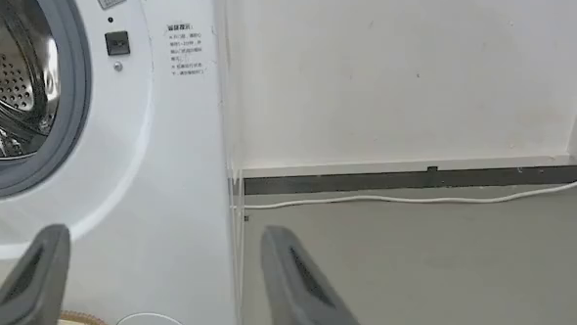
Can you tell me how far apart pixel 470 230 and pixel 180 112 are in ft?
2.389

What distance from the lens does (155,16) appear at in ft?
1.391

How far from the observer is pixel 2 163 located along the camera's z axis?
0.508 m

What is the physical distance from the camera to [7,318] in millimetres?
71

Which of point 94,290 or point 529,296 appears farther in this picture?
point 529,296

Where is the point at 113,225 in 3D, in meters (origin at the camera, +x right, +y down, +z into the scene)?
(-0.195, 0.070, 0.517)

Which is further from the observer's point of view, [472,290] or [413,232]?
[413,232]

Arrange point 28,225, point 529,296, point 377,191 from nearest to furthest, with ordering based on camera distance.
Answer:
point 28,225, point 529,296, point 377,191

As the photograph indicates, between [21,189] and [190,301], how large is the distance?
0.249m

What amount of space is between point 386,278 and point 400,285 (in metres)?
0.027

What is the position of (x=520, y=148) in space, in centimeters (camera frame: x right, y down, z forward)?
(45.3, -2.4, 112.6)

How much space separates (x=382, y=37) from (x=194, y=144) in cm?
62.1

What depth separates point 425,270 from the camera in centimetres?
90.8

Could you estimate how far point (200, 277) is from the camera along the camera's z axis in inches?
21.95

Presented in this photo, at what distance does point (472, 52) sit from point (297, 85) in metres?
0.318

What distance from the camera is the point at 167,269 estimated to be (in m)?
0.550

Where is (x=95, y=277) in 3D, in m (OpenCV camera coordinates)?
(-0.234, 0.141, 0.551)

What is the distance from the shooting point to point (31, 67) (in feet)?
2.567

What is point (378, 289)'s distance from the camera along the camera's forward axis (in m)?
0.863

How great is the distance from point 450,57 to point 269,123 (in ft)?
1.154

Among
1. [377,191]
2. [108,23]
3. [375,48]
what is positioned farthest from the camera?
[377,191]

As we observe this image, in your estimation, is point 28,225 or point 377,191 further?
point 377,191

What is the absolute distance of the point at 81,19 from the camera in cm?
43.9
